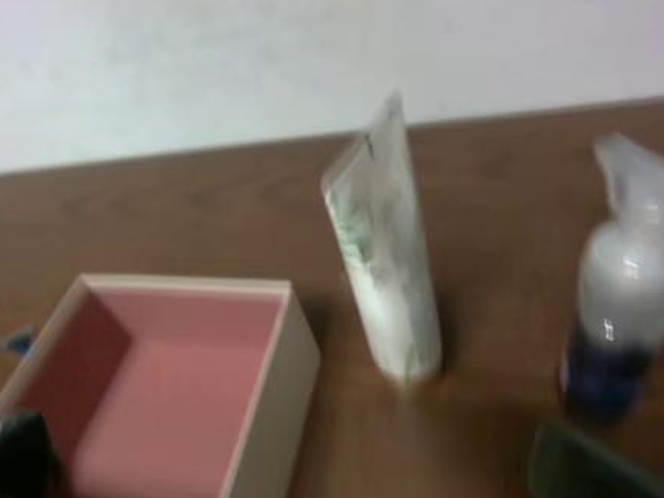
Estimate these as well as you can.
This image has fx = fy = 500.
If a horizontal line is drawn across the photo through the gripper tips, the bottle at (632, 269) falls above it.
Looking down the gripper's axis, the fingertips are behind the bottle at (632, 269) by 0.146 meters.
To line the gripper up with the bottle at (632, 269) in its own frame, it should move 0.166 meters to the right and 0.026 meters down.
